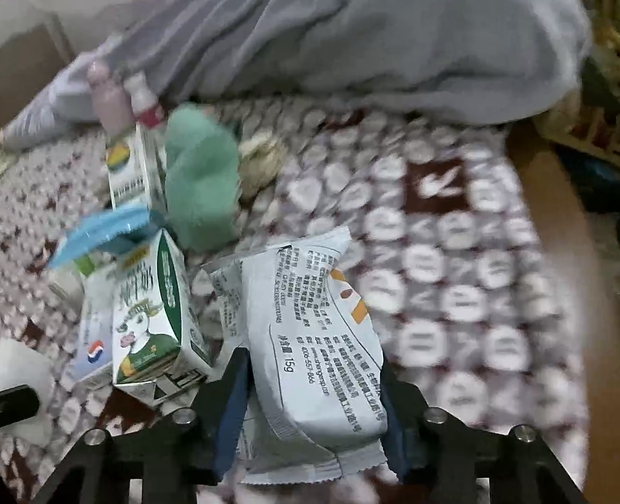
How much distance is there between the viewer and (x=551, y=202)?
196 mm

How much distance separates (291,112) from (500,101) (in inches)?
9.06

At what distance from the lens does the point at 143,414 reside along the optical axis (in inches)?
5.90

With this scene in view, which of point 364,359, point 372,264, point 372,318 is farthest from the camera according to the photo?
point 372,264

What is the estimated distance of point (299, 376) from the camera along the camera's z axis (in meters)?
0.096

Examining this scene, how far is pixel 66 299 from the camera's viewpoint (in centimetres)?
20.7

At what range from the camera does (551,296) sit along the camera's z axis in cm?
13.1

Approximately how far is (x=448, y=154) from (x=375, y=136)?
2.80 inches

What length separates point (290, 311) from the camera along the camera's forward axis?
11.9 cm

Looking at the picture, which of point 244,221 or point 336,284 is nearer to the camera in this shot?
point 336,284

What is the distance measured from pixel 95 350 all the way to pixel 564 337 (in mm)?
285

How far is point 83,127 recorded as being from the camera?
2.109 feet

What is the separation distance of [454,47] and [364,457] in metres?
0.282

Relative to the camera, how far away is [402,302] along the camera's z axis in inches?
6.45

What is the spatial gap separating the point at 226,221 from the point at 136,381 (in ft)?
0.418

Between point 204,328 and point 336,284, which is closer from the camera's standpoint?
point 336,284

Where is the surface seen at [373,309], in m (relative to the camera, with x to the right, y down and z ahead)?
(0.034, 0.031, 0.161)

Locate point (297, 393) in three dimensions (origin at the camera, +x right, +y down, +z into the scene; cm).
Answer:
(-0.4, 4.5, 9.1)

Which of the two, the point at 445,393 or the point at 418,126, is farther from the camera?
the point at 418,126

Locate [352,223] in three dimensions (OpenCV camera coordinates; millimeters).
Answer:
(29, -20, 211)

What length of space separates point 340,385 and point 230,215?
0.158m

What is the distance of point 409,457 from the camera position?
0.062 meters

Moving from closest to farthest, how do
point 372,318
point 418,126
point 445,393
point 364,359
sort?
point 364,359 < point 445,393 < point 372,318 < point 418,126
